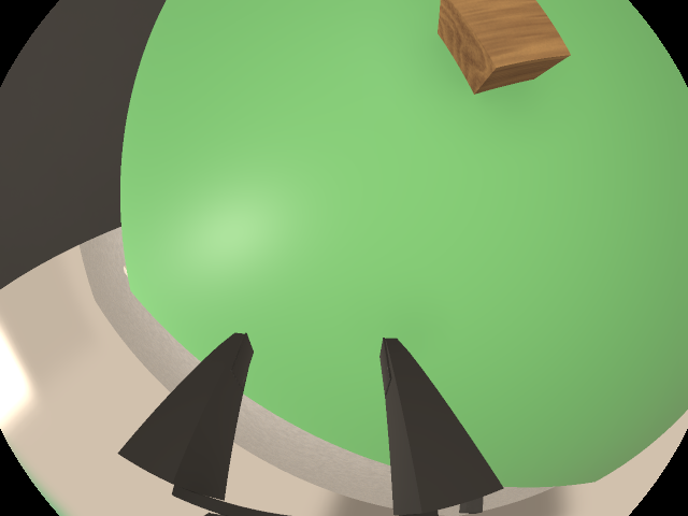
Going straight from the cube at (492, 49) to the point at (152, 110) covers 0.25 m.
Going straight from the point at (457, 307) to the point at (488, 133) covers 0.10 m.
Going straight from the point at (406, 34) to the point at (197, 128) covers 0.15 m.
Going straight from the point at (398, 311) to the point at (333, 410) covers 0.15 m.
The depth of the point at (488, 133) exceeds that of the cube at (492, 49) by 0.04 m.
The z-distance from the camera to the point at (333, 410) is 0.21 m.
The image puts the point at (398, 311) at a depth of 0.14 m.
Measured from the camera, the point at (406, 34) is 0.08 m away.
